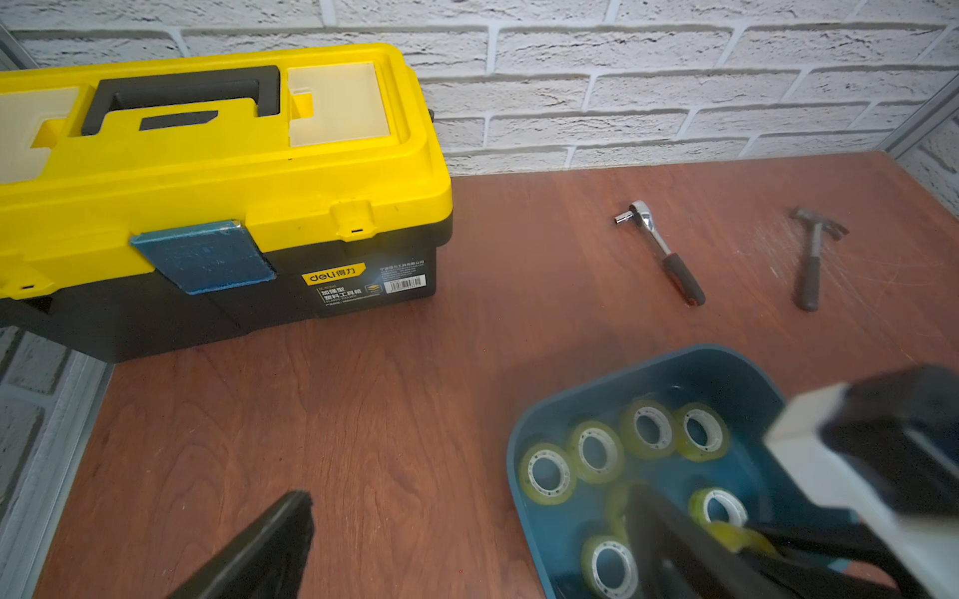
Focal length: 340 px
(1) Along the tool's pointing axis, how far past the tip is the toolbox at (225, 196)? (in cm) Round it. Answer in a sentence.
Solution: The toolbox at (225, 196) is 16 centimetres ahead.
(2) Test item: indicate whether the toolbox at (225, 196) is located left or right of the gripper. Tell me briefly.
Solution: Left, I think.
(3) Give the up/down error between the gripper's forward axis and the toolbox at (225, 196), measured in the wrist camera view. (in cm) Round it. Tell me briefly.
Solution: About 5 centimetres up.
